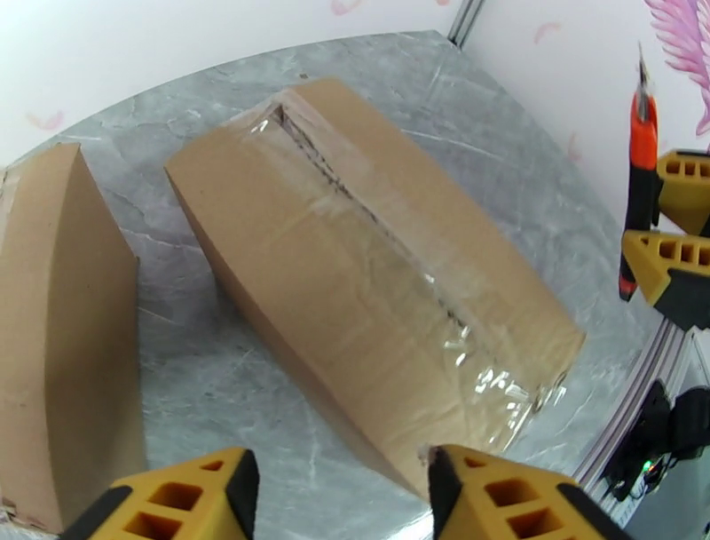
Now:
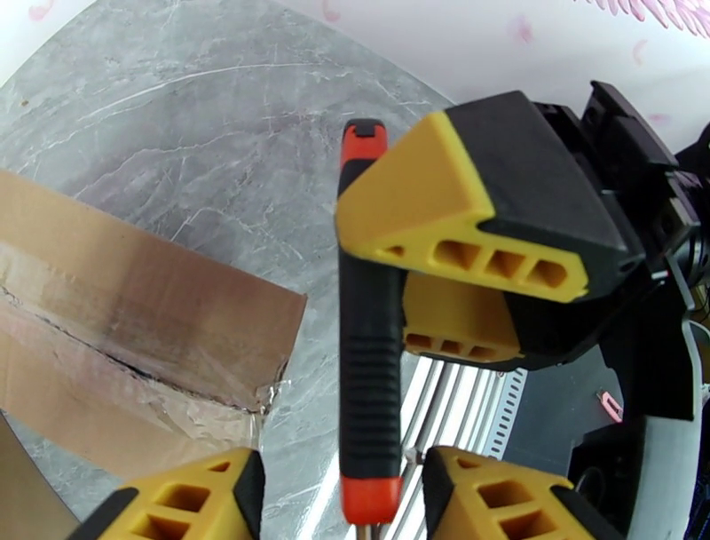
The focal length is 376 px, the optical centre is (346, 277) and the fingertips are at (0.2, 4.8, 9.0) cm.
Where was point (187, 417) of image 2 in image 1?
[477, 381]
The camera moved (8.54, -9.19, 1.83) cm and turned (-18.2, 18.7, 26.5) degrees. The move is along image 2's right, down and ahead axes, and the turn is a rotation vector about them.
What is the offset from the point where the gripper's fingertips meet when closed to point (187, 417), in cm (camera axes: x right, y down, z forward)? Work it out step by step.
Match in image 1: (477, 381)
Lens distortion: too large to triangulate
Depth by eye ~ 15.9 cm
Right of the camera ~ -7.7 cm
Down from the camera ~ 6.8 cm
From the fingertips = (right, down, depth) - fingertips = (-7.7, 6.8, 15.9) - (0.2, 4.8, 9.0) = (-7.9, 2.0, 6.9) cm
Between the fingers? no
